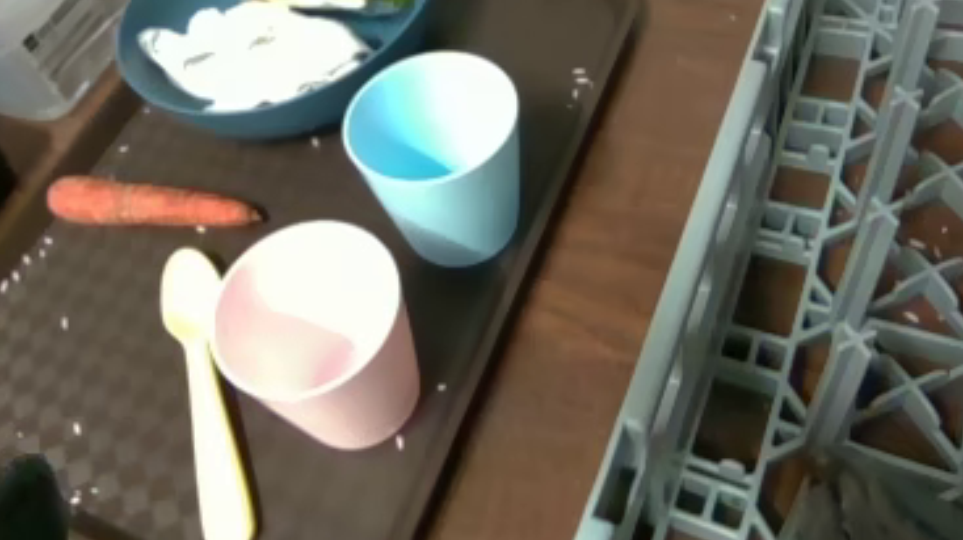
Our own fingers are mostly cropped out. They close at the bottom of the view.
<question>How far apart are the jaw tips and the carrot stick located at (85, 200)?</question>
<answer>0.420 meters</answer>
<question>Along the gripper's pointing direction, how far is the fingertip plane from the black tray located at (32, 386)?</question>
<answer>0.284 meters</answer>
<question>What is the distance that the fingertips are from the pink-white cup located at (310, 339)?</question>
<answer>0.279 meters</answer>
<question>Which way is the black tray located at (32, 386), left or right of the gripper jaws?</question>
<answer>left</answer>
